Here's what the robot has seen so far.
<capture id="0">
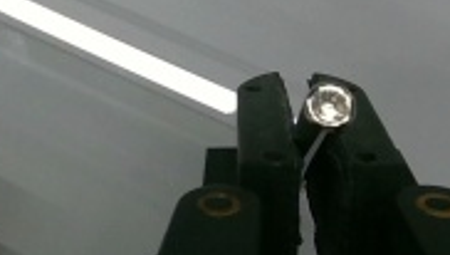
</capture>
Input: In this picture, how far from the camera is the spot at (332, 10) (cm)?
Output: Approximately 15.6 cm
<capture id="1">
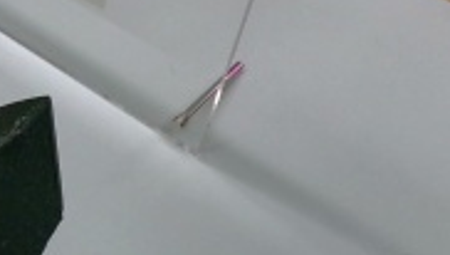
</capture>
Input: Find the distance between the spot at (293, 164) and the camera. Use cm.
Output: Approximately 28.9 cm
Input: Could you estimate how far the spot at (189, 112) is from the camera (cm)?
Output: Approximately 29.4 cm
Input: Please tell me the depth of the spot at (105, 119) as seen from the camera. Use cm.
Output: Approximately 28.6 cm
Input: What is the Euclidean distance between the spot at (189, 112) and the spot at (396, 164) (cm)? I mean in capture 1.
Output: Approximately 11.9 cm
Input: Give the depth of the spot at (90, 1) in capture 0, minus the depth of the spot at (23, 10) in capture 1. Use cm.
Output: -16.7 cm
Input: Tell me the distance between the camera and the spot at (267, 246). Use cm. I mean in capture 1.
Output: Approximately 25.9 cm
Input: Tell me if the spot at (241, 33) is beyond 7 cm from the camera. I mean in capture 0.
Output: Yes
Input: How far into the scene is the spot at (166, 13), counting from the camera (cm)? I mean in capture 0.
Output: Approximately 15.5 cm
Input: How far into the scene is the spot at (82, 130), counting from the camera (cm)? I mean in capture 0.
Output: Approximately 14.6 cm
